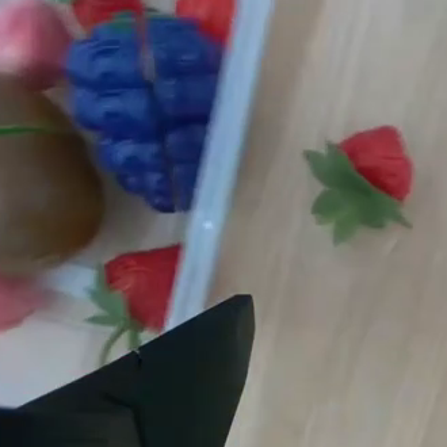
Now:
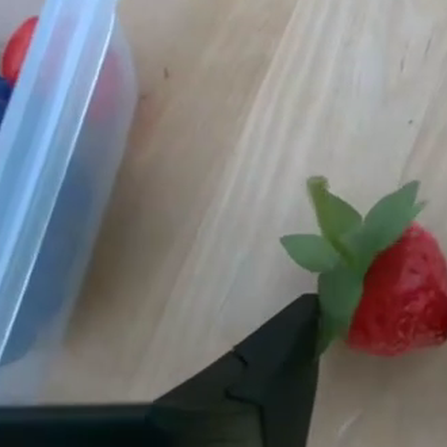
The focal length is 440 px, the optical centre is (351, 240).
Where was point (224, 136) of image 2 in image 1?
[301, 51]
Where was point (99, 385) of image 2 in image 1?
[231, 222]
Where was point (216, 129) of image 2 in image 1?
[295, 46]
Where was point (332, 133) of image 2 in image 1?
[376, 46]
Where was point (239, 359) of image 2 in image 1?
on the gripper
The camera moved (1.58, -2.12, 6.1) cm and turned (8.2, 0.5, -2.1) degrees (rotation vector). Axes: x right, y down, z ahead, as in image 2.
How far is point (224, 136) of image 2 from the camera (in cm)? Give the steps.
Same point in image 1: (301, 51)
Lens distortion: small
Without the rotation = (301, 51) rotated by (-8.2, -0.5, 2.1) degrees = (305, 120)
Shift in x = 305 - 224 = 81 px
Pixels from centre = 305 - 351 = -46 px
Depth = (focal length * move right - pixels from centre * move ahead) / shift = (440 * 1.58 - (-46) * 6.1) / 81 = (695.2 - (-280.6)) / 81 = 975.8 / 81 = 12.0 cm
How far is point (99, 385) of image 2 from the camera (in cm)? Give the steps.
Same point in image 1: (231, 222)
Lens distortion: small
Without the rotation = (231, 222) rotated by (-8.2, -0.5, 2.1) degrees = (226, 281)
Shift in x = 226 - 99 = 127 px
Pixels from centre = 226 - 351 = -125 px
Depth = (focal length * move right - pixels from centre * move ahead) / shift = (440 * 1.58 - (-125) * 6.1) / 127 = (695.2 - (-762.5)) / 127 = 1457.7 / 127 = 11.5 cm
